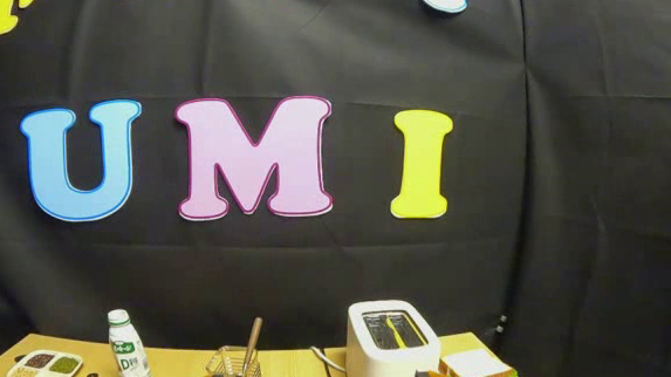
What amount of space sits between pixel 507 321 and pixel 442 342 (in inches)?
16.10

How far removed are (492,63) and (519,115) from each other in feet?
0.667

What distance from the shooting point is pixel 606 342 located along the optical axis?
74.0 cm

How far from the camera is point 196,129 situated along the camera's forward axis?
2.796 ft

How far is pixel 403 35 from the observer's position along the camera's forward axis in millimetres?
976

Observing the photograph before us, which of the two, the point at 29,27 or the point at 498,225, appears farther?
the point at 498,225

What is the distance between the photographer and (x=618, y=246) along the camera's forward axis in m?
0.779

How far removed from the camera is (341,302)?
0.956 m

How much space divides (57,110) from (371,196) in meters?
0.847

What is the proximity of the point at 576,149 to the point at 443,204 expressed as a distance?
0.457m

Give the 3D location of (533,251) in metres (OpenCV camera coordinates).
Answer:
(0.610, 0.207, 1.025)

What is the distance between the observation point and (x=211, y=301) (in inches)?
34.75

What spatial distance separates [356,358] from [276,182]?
1.680ft

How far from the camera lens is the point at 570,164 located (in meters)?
0.951

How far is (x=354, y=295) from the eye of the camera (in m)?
0.962

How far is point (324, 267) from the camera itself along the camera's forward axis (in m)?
0.942

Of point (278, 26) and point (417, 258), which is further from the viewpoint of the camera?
point (417, 258)

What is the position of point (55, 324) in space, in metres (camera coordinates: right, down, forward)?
(-0.741, 0.397, 0.728)

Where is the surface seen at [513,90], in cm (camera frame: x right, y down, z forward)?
(57.3, -36.4, 107.9)

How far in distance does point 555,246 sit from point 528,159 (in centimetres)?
32.3

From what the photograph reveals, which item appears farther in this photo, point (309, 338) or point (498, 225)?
point (498, 225)
